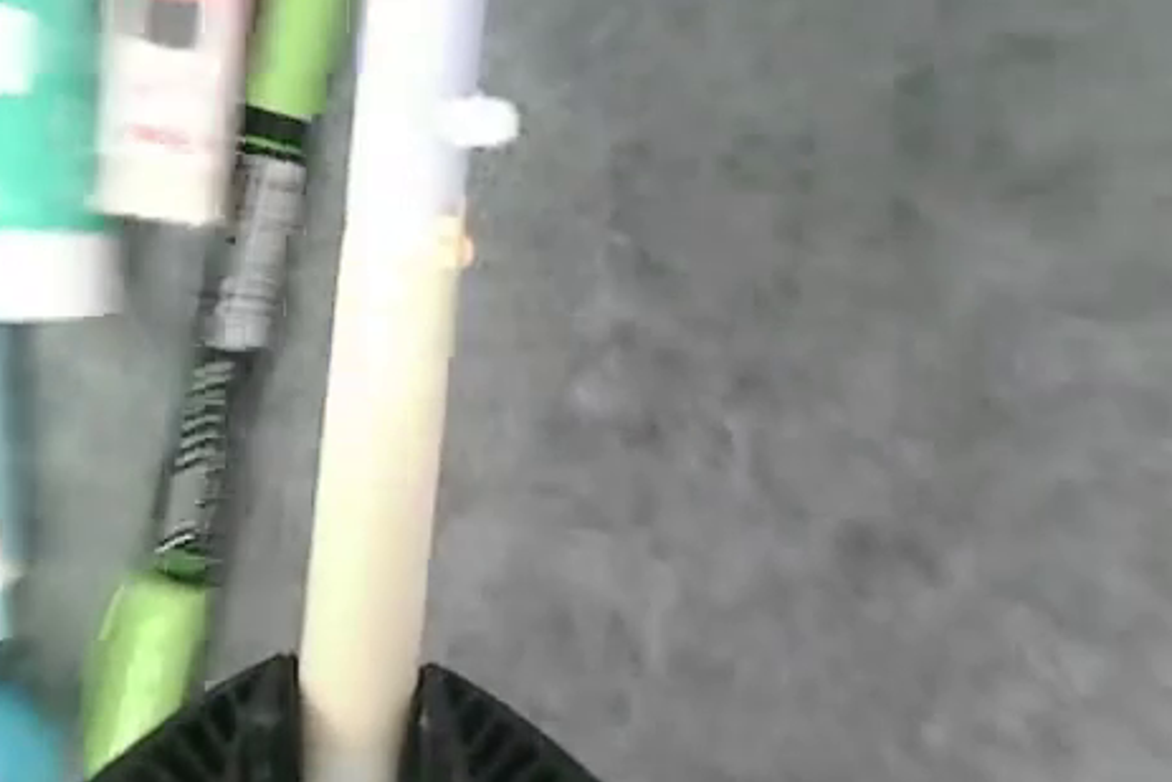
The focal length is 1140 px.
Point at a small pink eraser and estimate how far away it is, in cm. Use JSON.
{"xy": [173, 51], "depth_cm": 15.9}
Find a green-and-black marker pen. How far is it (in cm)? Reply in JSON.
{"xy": [229, 340], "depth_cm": 17.9}
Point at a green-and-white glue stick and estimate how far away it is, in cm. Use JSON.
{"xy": [18, 89], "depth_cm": 15.8}
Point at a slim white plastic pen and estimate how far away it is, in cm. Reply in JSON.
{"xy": [398, 289], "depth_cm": 12.3}
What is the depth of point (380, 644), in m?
0.128
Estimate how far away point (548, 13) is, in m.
0.166
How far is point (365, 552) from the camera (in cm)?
12.6
